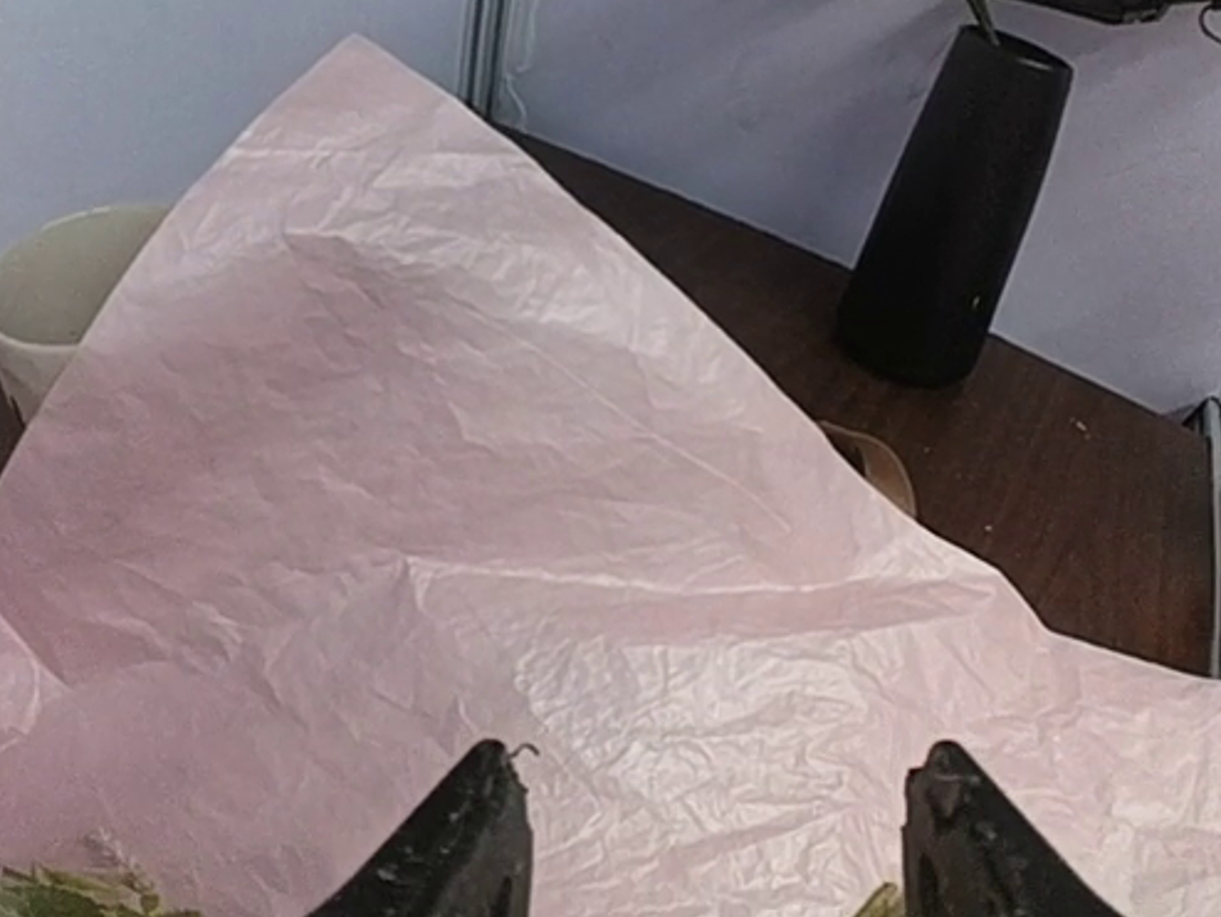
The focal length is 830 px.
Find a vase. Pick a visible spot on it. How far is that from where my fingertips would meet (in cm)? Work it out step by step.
Where the fingertips would meet: at (716, 783), depth ≈ 9.3 cm
Vase: at (930, 273), depth ≈ 47.0 cm
Forward = object depth - fingertip depth = 47.0 - 9.3 = 37.7 cm
Right of the fingertips ≈ 12.8 cm
Down from the fingertips ≈ -9.9 cm
Distance = sqrt(forward^2 + right^2 + down^2) = sqrt(37.7^2 + 12.8^2 + (-9.9)^2) = 41.0 cm
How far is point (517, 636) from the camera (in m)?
0.28
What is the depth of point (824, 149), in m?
0.66
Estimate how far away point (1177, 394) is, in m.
0.59
